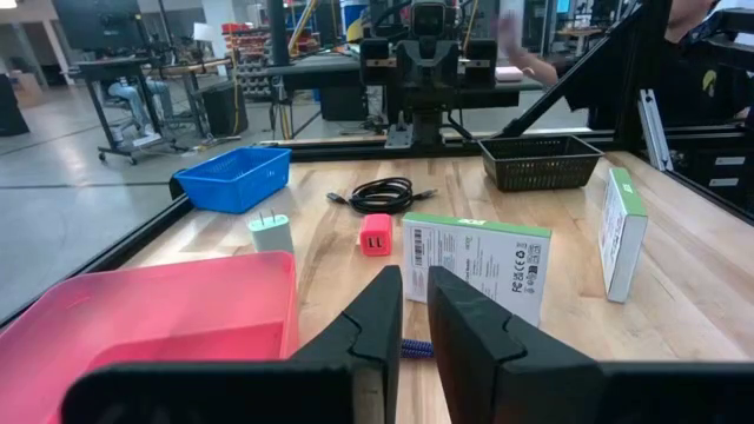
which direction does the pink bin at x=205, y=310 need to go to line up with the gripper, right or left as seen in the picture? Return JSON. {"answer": "right"}
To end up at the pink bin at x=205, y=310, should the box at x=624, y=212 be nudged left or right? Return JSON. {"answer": "left"}
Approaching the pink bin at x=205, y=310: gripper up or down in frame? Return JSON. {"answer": "down"}
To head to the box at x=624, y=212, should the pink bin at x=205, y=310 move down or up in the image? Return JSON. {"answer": "up"}
